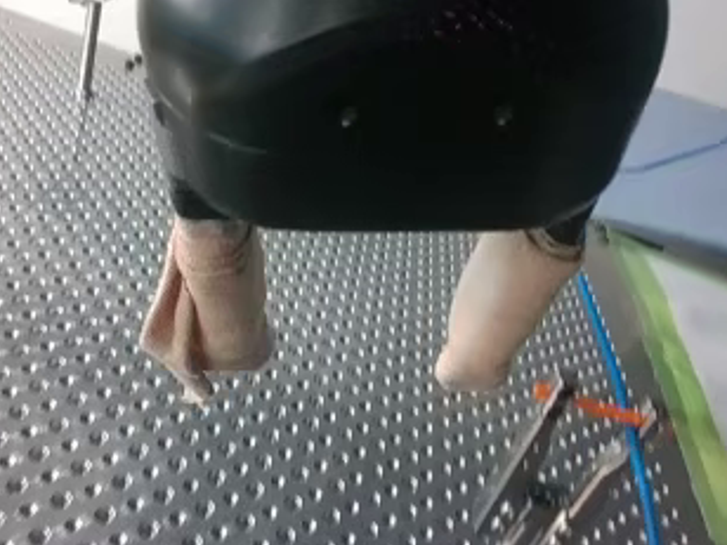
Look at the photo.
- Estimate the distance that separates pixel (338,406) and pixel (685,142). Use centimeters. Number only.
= 92.9
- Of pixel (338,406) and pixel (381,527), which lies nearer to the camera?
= pixel (381,527)
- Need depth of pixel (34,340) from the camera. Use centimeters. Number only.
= 38.8
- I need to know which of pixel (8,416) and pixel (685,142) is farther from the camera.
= pixel (685,142)
